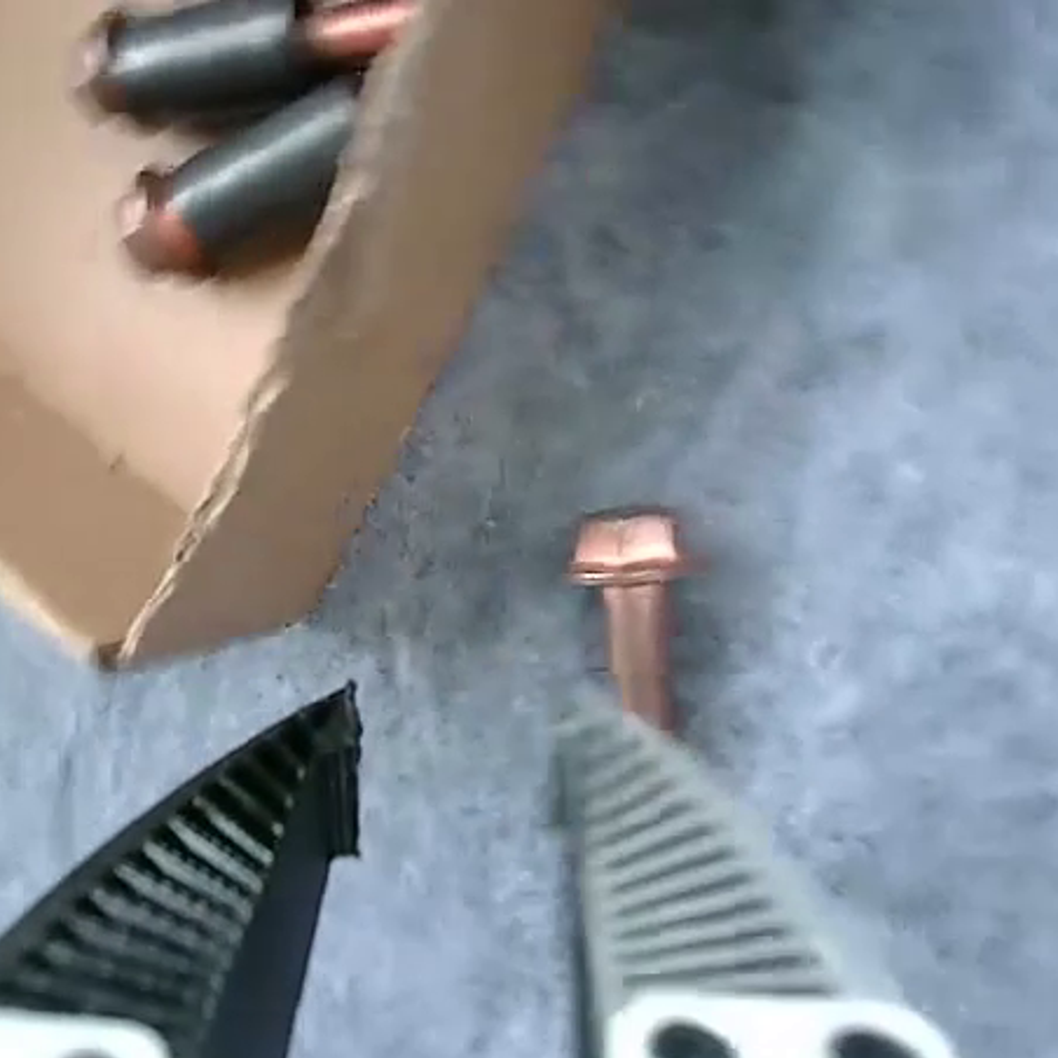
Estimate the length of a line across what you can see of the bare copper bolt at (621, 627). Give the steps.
Real size: about 2.6 cm
Edge pixels: (618, 690), (628, 515)
Apparent size = sqrt((628 - 618)^2 + (690 - 515)^2) = 175 px
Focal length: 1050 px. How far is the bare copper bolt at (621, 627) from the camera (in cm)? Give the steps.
Depth = focal length * real size / apparent size = 1050 * 2.6 / 175 = 15.6 cm
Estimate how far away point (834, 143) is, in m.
0.14
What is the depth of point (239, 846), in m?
0.10
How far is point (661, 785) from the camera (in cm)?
11.0
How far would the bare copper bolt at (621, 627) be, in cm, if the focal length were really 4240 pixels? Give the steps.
Depth = focal length * real size / apparent size = 4240 * 2.6 / 175 = 63.0 cm
